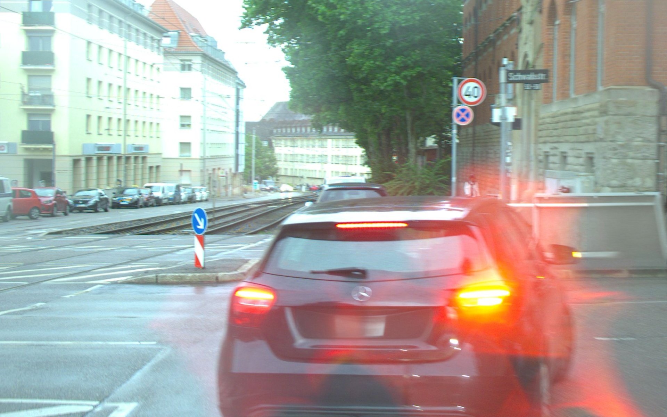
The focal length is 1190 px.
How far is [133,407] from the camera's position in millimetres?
8351

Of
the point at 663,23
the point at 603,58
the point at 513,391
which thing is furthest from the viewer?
the point at 603,58

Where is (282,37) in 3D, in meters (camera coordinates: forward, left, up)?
(64.12, 2.64, 8.92)

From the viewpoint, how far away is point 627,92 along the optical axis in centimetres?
2508

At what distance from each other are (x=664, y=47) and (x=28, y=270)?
1375 cm

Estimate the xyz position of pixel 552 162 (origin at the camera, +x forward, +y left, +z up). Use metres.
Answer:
(35.22, -6.56, 1.24)

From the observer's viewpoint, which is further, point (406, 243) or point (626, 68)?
point (626, 68)

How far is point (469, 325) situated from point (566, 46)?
99.8 feet

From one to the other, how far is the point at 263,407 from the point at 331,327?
1.80 ft

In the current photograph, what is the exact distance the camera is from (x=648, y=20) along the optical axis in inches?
986

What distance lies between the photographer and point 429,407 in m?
5.68

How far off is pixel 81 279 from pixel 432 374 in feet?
44.4

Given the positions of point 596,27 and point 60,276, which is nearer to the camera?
point 60,276

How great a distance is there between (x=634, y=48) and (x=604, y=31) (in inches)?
128

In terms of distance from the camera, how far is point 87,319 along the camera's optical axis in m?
13.4

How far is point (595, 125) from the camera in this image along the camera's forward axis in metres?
28.3

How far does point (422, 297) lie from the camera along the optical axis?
5.79 m

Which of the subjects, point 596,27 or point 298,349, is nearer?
point 298,349

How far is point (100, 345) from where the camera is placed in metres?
11.3

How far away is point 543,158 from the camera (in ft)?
128

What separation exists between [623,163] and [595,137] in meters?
3.36

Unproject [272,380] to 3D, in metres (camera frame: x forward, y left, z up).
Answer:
(5.99, 0.30, -0.88)

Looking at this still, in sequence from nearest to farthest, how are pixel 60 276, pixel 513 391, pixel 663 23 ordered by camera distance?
1. pixel 513 391
2. pixel 60 276
3. pixel 663 23
